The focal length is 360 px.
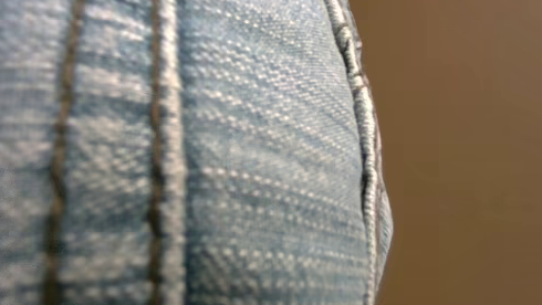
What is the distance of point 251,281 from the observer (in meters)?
0.06

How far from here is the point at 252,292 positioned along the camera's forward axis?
61mm

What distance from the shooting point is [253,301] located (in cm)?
6.1

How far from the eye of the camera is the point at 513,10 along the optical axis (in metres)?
0.25

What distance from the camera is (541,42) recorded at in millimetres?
242

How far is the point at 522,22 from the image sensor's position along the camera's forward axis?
247 mm

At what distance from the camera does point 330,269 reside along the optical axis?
0.230 feet

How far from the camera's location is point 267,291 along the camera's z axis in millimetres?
62

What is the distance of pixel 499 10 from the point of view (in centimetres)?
25.4
